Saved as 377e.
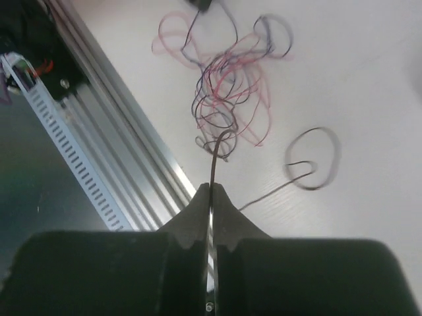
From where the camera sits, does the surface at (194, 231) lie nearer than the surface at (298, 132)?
Yes.
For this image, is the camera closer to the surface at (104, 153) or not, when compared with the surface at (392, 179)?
No.
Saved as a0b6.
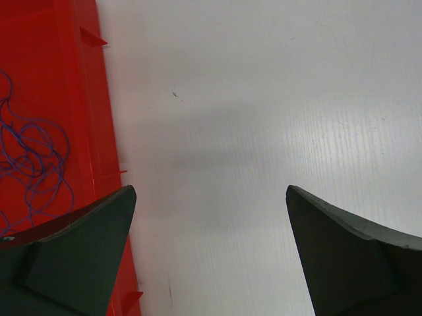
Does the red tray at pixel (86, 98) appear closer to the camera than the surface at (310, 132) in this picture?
Yes.
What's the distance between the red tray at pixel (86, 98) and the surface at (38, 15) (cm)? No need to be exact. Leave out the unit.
17
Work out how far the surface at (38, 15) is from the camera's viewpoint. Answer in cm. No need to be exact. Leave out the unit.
31
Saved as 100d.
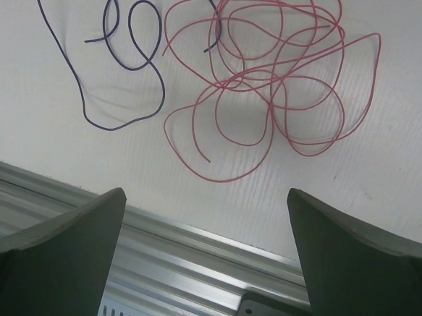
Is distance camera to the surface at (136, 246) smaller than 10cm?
No.
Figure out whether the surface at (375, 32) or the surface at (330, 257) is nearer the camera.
surface at (330, 257)
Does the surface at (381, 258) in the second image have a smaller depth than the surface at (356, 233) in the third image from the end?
Yes.
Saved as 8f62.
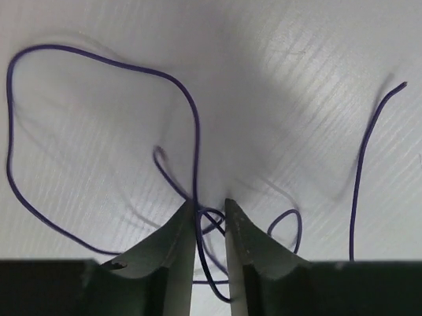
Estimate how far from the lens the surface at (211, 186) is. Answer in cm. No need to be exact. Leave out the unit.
14
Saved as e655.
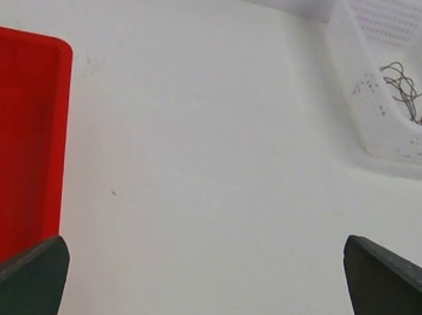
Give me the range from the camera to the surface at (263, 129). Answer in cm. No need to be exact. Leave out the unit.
66
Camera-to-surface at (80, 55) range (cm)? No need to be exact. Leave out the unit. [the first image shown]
44
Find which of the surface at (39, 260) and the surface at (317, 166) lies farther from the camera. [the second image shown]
surface at (317, 166)
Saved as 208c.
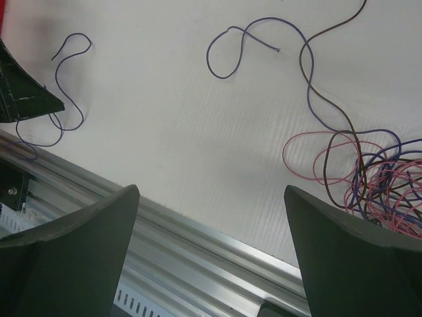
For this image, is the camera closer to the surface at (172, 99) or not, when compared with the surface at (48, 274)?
No.
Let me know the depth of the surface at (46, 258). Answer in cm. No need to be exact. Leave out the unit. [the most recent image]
7
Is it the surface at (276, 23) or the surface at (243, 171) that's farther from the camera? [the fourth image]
surface at (243, 171)
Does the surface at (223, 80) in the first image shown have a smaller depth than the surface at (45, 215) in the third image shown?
No.
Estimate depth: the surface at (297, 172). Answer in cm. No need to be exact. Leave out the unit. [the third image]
24
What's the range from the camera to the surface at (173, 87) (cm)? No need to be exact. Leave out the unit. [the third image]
25
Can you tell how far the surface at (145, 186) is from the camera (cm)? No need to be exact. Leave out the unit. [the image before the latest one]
54
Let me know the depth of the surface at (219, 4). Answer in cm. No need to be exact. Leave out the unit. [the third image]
23
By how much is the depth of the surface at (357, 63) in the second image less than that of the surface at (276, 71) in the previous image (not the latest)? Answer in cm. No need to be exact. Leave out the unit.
50
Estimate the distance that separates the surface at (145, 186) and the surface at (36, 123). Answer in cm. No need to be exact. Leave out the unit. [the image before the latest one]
14
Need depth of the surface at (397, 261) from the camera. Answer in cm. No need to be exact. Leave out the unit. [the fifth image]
11
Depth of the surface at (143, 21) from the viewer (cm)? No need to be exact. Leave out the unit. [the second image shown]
29
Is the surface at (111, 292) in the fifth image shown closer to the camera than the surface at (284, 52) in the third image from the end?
No.
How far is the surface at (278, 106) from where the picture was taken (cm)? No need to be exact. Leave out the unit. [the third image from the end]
13
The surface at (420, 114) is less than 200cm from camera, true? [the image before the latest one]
Yes.
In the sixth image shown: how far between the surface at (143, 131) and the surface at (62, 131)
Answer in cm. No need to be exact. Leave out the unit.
16
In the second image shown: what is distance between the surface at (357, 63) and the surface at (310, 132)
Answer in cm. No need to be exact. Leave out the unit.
8
